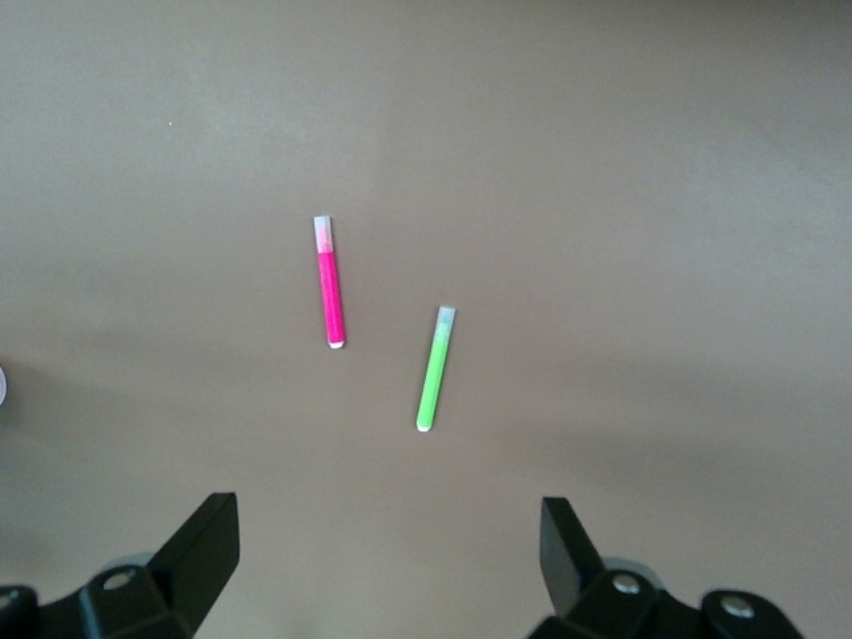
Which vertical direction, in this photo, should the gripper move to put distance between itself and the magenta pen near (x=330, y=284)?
down
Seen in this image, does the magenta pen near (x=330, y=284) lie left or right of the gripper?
left
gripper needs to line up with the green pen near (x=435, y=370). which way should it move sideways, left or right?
right
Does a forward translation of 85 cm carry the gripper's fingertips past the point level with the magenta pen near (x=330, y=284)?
yes
